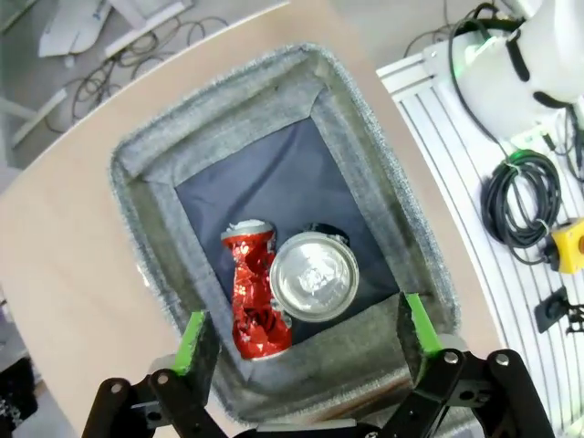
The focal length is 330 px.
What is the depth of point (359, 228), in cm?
32.1
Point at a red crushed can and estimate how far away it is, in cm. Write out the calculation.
Position in the image: (262, 333)
Edges: (245, 221), (265, 357)
Apparent size = sqrt((265 - 245)**2 + (357 - 221)**2) = 137 px
True size ~ 12.3 cm
Depth = focal length * true size / apparent size = 330 * 12.3 / 137 = 29.6 cm
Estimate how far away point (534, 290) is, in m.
0.45
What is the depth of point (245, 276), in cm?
28.6
